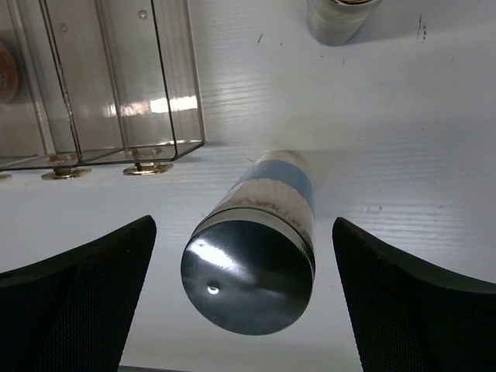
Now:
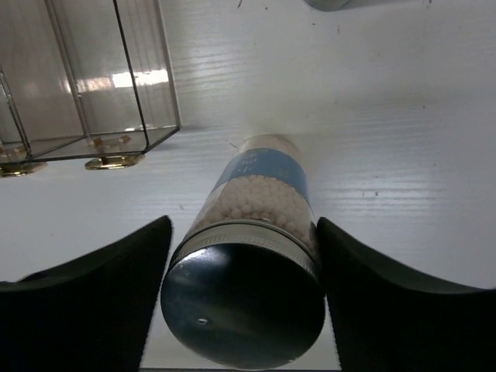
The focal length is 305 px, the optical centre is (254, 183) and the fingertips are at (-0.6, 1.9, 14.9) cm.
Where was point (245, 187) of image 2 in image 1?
[254, 186]
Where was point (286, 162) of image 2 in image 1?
[293, 170]
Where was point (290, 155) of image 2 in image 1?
[298, 167]
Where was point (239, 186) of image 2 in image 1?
[249, 185]
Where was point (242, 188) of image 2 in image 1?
[252, 187]
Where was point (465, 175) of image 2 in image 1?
[465, 193]
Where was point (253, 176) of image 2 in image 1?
[261, 179]
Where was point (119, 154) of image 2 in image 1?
[152, 161]
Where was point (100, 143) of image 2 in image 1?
[136, 153]
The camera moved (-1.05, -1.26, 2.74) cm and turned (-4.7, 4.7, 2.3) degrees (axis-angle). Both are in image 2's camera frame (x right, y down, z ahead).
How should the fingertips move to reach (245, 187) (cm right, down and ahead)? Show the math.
Match in image 1: (254, 186)
Lens distortion: small
With the camera's turn undone = (254, 186) rotated by (4.7, -4.7, -2.3) degrees = (229, 161)
Disparity in y = 161 - 187 = -26 px
Pixels from centre = 161 - 183 = -22 px
Depth = (focal length * move down - pixels from centre * move ahead) / disparity = (305 * (-1.26) - (-22) * 2.74) / (-26) = (-384.3 - (-60.28)) / (-26) = -324.02 / (-26) = 12.5 cm
Right of the camera = (x - centre x) * depth / focal length = (245 - 254) * 12.5 / 305 = -0.4 cm
Down from the camera = (y - centre y) * depth / focal length = (187 - 183) * 12.5 / 305 = 0.2 cm
Offset = (right, down, depth) - fingertips = (-0.4, 0.2, 12.5) - (-0.6, 1.9, 14.9) = (0.2, -1.7, -2.4) cm
Between the fingers? no
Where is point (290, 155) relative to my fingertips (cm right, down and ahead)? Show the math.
Match in image 1: (298, 167)
Lens distortion: small
With the camera's turn undone = (298, 167) rotated by (4.7, -4.7, -2.3) degrees = (272, 141)
Disparity in x = 272 - 290 = -18 px
Pixels from centre = 272 - 254 = 18 px
Depth = (focal length * move right - pixels from centre * move ahead) / disparity = (305 * (-1.05) - 18 * 2.74) / (-18) = (-320.25 - 49.32) / (-18) = -369.57 / (-18) = 20.5 cm
Right of the camera = (x - centre x) * depth / focal length = (290 - 254) * 20.5 / 305 = 2.4 cm
Down from the camera = (y - centre y) * depth / focal length = (155 - 183) * 20.5 / 305 = -1.9 cm
Offset = (right, down, depth) - fingertips = (2.4, -1.9, 20.5) - (-0.6, 1.9, 14.9) = (3.0, -3.8, 5.6) cm
Between the fingers? no
